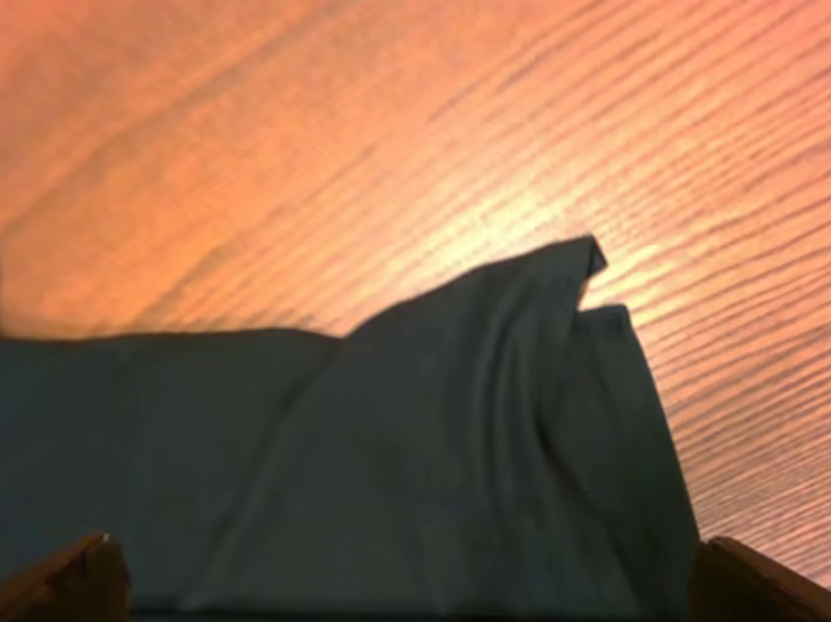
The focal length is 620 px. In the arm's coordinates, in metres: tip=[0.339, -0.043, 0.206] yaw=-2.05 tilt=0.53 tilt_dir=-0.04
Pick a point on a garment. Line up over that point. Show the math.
Garment: pixel (393, 494)
Where the gripper would land: (515, 431)
Gap right in the image ≈ -0.063 m
Gap up in the image ≈ -0.034 m
Image right, in the arm's axes = (cos(yaw), sin(yaw)) = (cos(-2.05), sin(-2.05)) = (-0.461, -0.887)
Image up, in the arm's axes = (-sin(yaw), cos(yaw)) = (0.887, -0.461)
Move = gap right × image right + gap up × image up = -0.063 × (-0.461, -0.887) + (-0.034) × (0.887, -0.461) = (-0.001, 0.072) m
Target = tip + move = (0.339, -0.043) + (-0.001, 0.072) = (0.338, 0.029) m
Distance to move = √((-0.001)² + 0.072²) = 0.072 m
Already lined up (within 0.02 m)? 0.072 ≥ 0.02, so no
